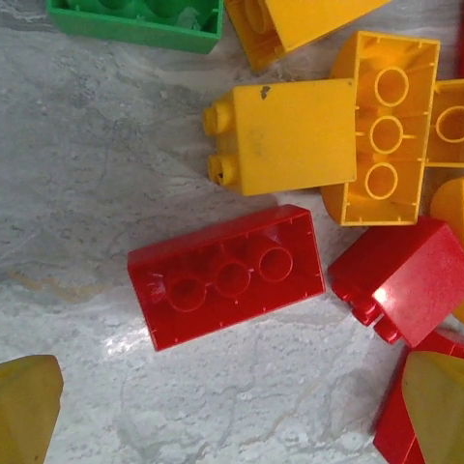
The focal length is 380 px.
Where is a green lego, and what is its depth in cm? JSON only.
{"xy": [180, 24], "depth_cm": 11.7}
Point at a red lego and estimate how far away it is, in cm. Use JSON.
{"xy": [204, 280], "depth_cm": 13.0}
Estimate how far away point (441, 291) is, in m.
0.139
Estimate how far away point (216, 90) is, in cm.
13.6
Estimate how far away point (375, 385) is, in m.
0.181
